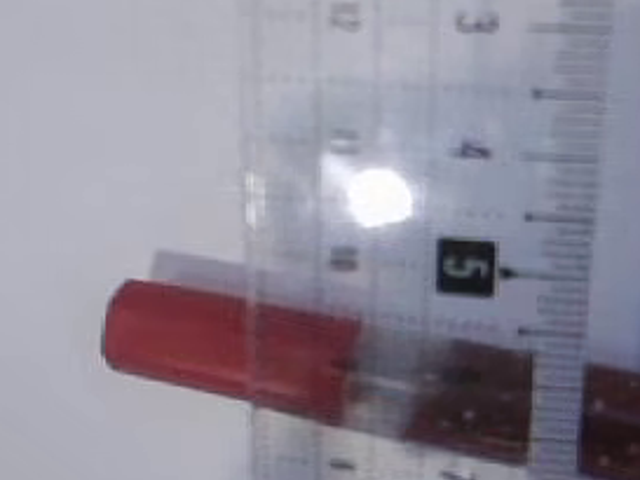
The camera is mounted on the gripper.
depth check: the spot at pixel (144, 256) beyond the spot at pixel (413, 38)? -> Yes
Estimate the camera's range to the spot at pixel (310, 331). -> About 9.9 centimeters
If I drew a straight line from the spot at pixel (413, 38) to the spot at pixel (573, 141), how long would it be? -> About 1.6 centimeters
